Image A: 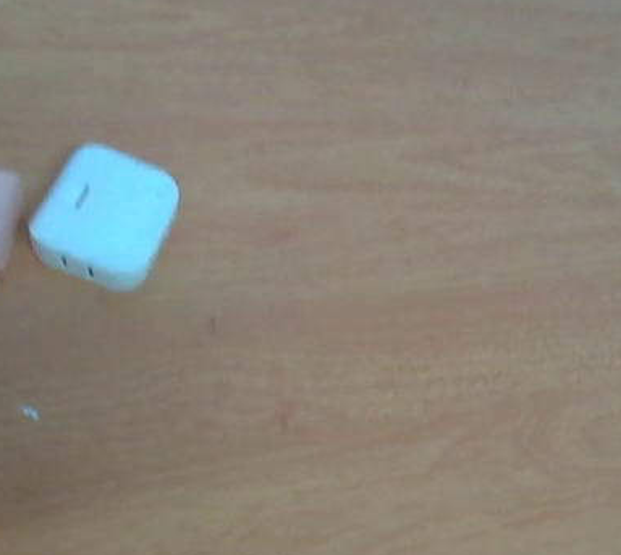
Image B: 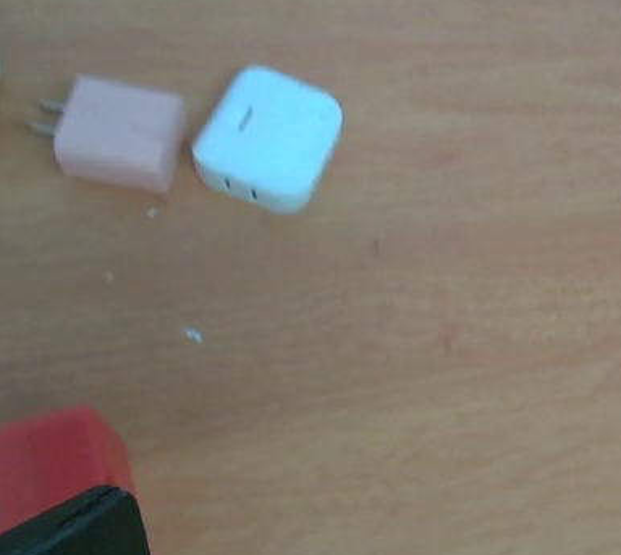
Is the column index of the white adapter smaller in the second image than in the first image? no
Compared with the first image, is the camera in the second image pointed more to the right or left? left
